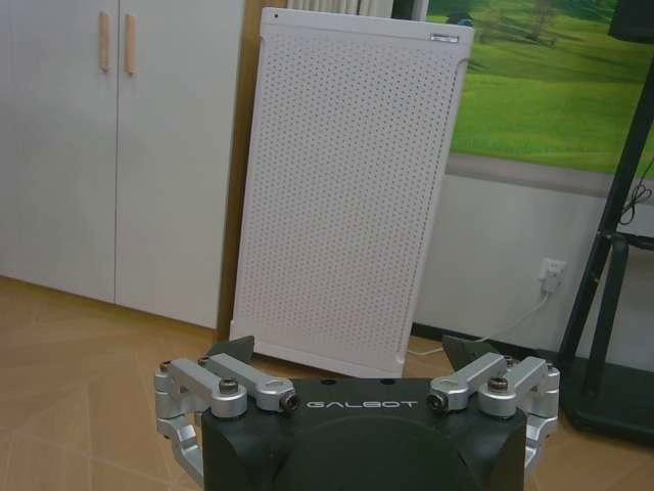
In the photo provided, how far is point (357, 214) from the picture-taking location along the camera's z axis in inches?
43.79

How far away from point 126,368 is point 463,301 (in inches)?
48.76

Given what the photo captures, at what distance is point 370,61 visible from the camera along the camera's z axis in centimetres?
101.9

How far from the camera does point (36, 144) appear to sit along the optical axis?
1.330 metres

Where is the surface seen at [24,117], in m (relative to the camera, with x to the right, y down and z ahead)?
(-0.994, -0.437, 1.315)

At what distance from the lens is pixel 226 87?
115.5 centimetres

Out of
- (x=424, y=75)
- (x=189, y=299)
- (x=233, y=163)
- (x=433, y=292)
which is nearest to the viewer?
(x=424, y=75)

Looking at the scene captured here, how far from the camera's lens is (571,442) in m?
1.160

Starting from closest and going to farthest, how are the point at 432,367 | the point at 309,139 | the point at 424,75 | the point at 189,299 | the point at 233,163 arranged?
the point at 424,75, the point at 309,139, the point at 233,163, the point at 189,299, the point at 432,367

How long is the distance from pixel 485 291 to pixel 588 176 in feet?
1.808

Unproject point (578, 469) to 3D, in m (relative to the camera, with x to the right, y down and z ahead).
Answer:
(0.669, 0.581, 1.059)

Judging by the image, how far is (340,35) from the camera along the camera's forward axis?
1020mm

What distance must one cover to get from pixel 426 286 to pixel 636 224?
0.772 metres

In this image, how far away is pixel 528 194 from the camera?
4.887ft

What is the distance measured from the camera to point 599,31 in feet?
4.379

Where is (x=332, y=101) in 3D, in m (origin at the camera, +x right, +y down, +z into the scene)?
(0.015, -0.391, 1.060)

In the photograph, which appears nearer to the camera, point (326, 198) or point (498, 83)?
point (326, 198)

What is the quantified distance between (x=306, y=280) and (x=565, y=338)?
989 millimetres

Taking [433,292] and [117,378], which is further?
[433,292]

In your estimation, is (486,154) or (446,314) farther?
(446,314)

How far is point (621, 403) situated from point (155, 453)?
135.1cm

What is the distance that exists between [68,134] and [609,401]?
1912 millimetres

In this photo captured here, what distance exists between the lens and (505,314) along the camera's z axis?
5.264 feet
